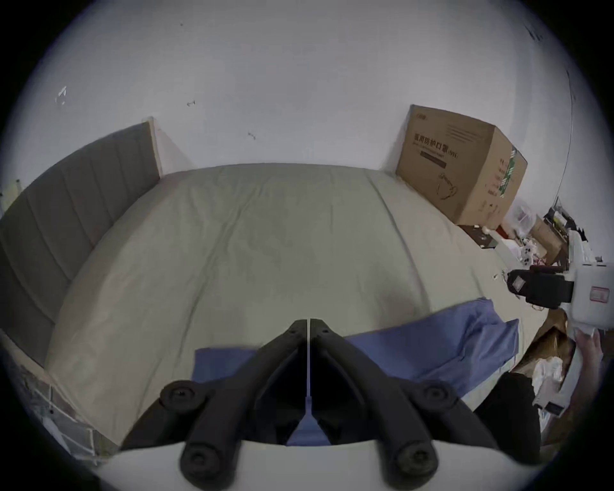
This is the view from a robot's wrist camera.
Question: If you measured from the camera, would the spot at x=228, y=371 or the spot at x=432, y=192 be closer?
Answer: Of the spot at x=228, y=371 and the spot at x=432, y=192, the camera is closer to the spot at x=228, y=371.

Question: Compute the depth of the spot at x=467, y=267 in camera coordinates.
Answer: The spot at x=467, y=267 sits 42.9 cm from the camera.

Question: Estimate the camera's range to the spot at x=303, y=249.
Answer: The z-distance from the camera to the spot at x=303, y=249 is 42.0 cm.

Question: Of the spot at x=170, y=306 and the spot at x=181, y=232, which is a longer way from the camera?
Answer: Between the spot at x=170, y=306 and the spot at x=181, y=232, the greater distance from the camera belongs to the spot at x=181, y=232.

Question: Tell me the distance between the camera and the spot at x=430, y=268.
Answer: The depth of the spot at x=430, y=268 is 40.9 cm.

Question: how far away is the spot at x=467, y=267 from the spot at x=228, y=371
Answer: From the spot at x=228, y=371 to the spot at x=467, y=267 it is 66.9 cm.

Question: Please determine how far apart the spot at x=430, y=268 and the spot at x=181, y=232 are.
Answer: Measured in 3D, the distance from the spot at x=430, y=268 to the spot at x=181, y=232 is 68.7 cm.

